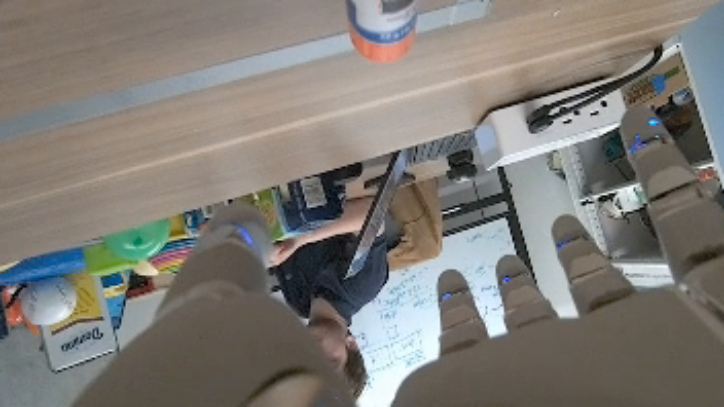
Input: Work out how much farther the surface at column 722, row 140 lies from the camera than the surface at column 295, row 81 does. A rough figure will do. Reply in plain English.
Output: The distance from the camera to the surface at column 722, row 140 exceeds that to the surface at column 295, row 81 by 0.80 meters.
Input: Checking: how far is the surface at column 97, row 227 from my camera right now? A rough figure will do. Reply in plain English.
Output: The distance from the camera to the surface at column 97, row 227 is 0.46 meters.
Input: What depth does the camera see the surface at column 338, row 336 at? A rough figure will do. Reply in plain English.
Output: The z-distance from the camera to the surface at column 338, row 336 is 1.49 meters.
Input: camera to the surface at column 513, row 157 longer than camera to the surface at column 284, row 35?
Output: yes
